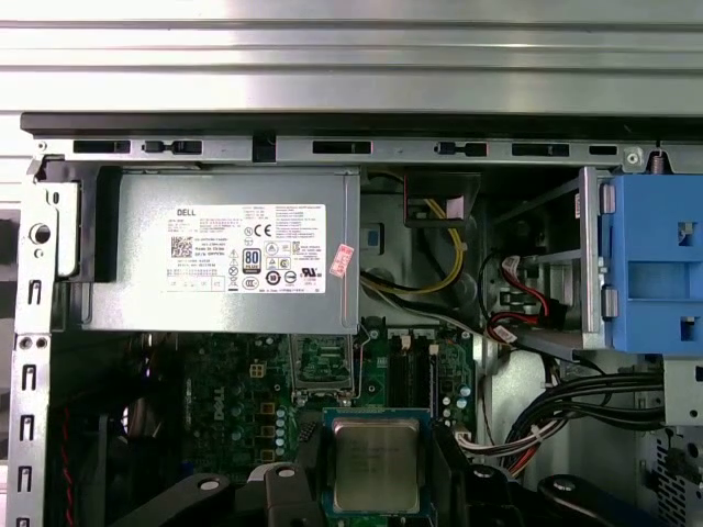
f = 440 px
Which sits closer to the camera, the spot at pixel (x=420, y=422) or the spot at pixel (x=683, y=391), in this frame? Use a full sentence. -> Between the spot at pixel (x=683, y=391) and the spot at pixel (x=420, y=422), the nearer to the camera turns out to be the spot at pixel (x=420, y=422).
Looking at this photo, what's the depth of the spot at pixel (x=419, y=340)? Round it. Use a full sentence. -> Along the camera's viewing axis, the spot at pixel (x=419, y=340) is 35 cm out.
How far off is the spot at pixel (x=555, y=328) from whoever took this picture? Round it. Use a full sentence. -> Seen from the camera, the spot at pixel (x=555, y=328) lies at a depth of 27 cm.
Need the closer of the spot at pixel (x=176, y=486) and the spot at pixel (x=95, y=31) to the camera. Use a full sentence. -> Of the spot at pixel (x=176, y=486) and the spot at pixel (x=95, y=31), the lower depth value goes to the spot at pixel (x=176, y=486).
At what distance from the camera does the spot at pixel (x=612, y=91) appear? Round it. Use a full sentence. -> The z-distance from the camera to the spot at pixel (x=612, y=91) is 37 cm.
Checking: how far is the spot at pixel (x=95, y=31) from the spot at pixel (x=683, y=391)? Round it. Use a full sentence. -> The actual distance between the spot at pixel (x=95, y=31) and the spot at pixel (x=683, y=391) is close to 50 cm.
